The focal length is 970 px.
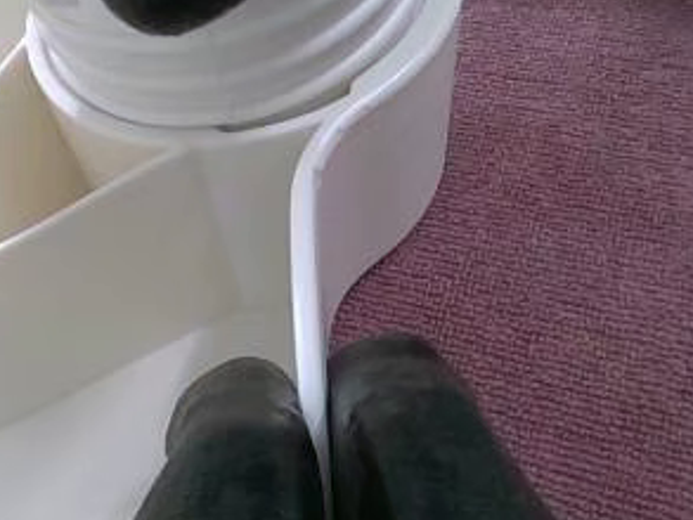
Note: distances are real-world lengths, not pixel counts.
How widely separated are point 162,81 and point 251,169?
0.02m

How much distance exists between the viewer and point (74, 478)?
0.13m

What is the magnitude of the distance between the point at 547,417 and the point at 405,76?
0.143ft

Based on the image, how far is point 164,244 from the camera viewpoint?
0.421 feet

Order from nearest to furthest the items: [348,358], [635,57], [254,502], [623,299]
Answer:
1. [254,502]
2. [348,358]
3. [623,299]
4. [635,57]

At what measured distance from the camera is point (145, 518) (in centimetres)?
7.0

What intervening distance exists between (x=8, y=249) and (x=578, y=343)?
0.237ft

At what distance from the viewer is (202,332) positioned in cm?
14.1

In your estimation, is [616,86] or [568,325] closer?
[568,325]

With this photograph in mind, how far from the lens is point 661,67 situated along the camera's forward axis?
0.15m

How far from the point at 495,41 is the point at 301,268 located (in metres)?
0.06

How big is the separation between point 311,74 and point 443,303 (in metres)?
0.04

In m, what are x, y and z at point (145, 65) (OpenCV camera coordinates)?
(-0.021, -0.021, 0.101)

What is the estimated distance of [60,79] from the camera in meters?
0.12

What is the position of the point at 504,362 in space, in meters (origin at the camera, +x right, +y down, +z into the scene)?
(0.019, 0.013, 0.120)

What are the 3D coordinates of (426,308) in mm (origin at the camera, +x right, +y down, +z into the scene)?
(10, 6, 128)

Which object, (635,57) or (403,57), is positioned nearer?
(403,57)

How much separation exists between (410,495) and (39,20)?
74 mm

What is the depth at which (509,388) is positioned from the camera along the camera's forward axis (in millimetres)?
118

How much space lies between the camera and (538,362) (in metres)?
0.12

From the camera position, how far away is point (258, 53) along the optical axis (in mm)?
102

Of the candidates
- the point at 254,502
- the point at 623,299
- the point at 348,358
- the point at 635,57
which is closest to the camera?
the point at 254,502

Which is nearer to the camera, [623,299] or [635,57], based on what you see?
[623,299]
